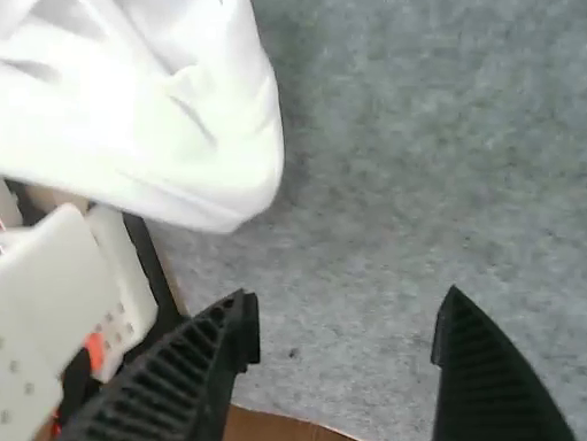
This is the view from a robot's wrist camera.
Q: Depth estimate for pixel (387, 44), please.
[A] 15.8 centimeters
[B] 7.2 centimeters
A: [A] 15.8 centimeters
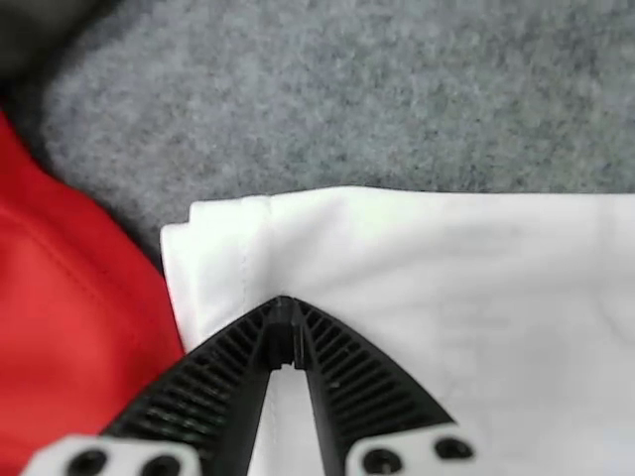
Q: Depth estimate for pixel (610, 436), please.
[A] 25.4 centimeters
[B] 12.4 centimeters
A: [B] 12.4 centimeters
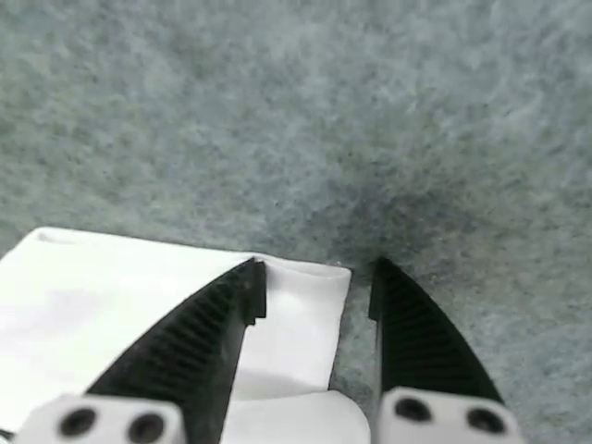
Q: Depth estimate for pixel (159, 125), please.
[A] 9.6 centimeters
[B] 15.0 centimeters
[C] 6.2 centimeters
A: [A] 9.6 centimeters
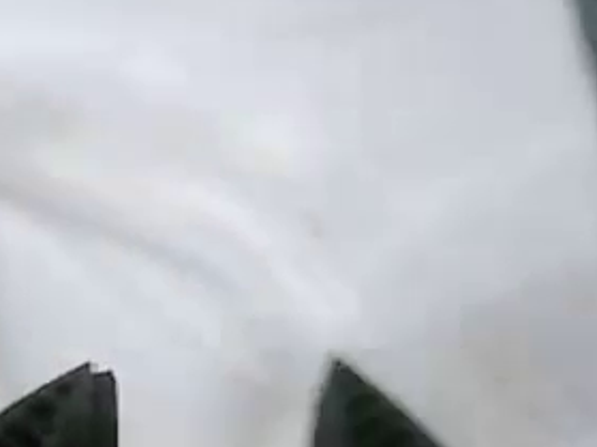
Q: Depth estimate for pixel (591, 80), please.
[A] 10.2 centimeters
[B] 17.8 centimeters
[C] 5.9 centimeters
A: [B] 17.8 centimeters
